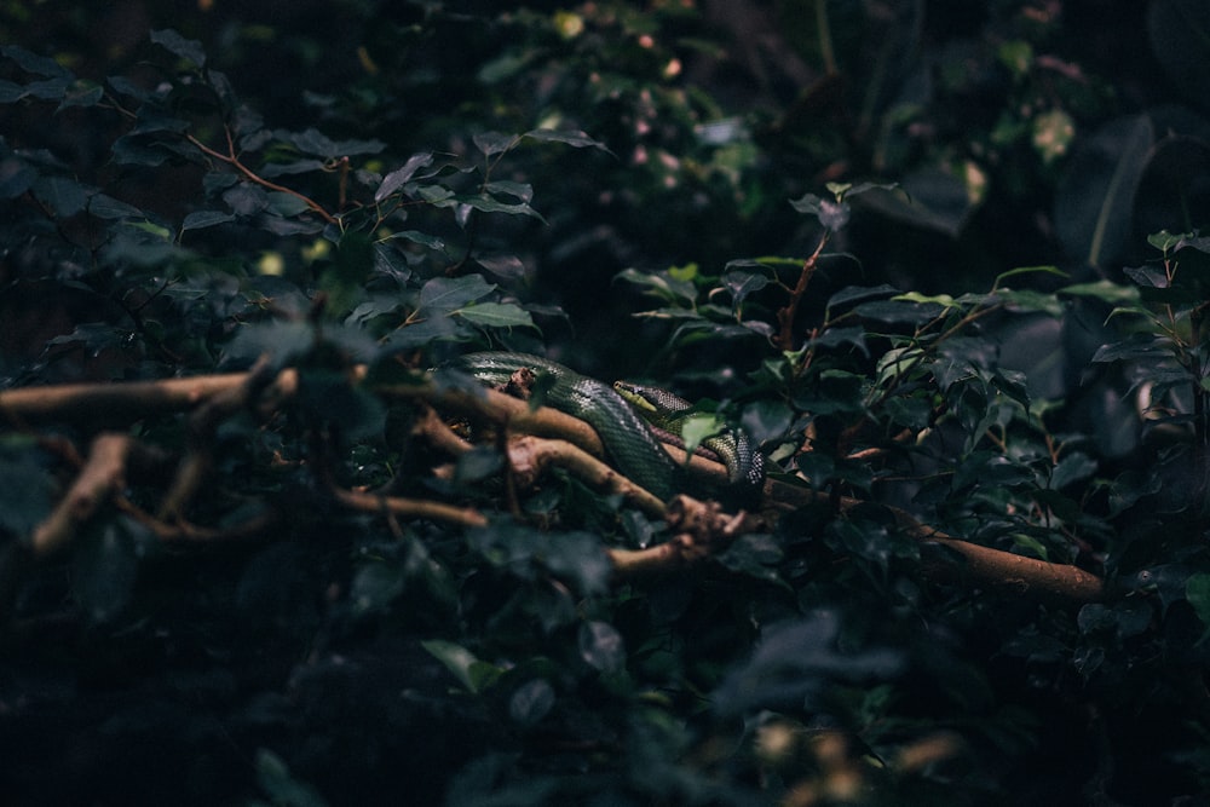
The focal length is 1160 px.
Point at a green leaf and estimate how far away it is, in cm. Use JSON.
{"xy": [1102, 190], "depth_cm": 117.8}
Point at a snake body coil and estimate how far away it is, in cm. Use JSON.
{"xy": [620, 425], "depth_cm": 74.2}
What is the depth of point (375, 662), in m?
0.702
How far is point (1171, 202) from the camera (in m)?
1.154
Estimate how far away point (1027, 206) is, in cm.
140.9
